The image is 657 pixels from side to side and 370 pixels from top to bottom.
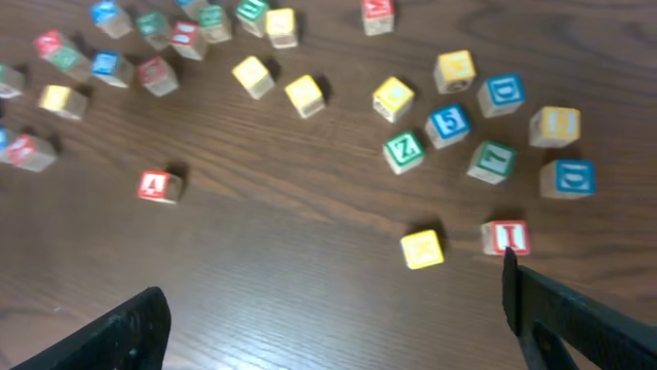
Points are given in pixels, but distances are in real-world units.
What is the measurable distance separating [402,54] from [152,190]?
12.60 inches

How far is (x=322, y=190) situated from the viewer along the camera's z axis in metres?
0.36

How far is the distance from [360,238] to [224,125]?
0.21 metres

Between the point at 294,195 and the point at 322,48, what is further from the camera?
the point at 322,48

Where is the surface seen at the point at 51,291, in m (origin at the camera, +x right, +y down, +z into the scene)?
(-0.319, 0.126, 0.385)

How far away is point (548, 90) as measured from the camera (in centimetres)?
35.4

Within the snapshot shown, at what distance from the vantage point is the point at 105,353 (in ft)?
0.23

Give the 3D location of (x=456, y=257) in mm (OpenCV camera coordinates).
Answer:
(131, 74, 331)

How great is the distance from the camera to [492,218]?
334mm

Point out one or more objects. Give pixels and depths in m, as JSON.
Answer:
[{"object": "yellow block", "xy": [423, 248], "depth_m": 0.310}]

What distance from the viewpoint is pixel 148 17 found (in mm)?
411

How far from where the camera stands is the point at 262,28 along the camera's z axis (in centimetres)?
40.7

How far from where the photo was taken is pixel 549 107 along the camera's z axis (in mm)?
319

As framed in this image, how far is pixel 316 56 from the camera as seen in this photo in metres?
0.40

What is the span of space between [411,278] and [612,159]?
234 millimetres

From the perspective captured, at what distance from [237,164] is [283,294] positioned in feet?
0.50

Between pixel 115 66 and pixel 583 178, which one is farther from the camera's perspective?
pixel 115 66

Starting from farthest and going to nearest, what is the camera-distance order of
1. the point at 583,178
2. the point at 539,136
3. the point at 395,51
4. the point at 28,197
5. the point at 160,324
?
the point at 28,197 → the point at 395,51 → the point at 539,136 → the point at 583,178 → the point at 160,324
